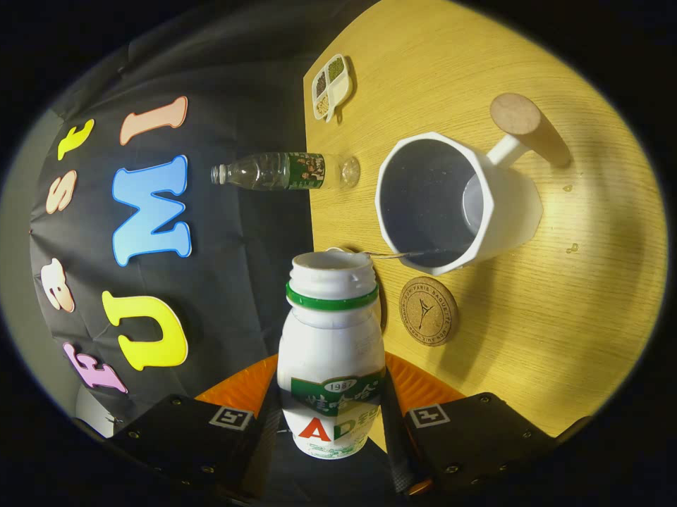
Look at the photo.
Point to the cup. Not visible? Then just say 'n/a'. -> column 455, row 201
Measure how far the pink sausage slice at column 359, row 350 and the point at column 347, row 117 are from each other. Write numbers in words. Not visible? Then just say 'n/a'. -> n/a
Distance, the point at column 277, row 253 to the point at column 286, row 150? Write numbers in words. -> thirty-seven centimetres
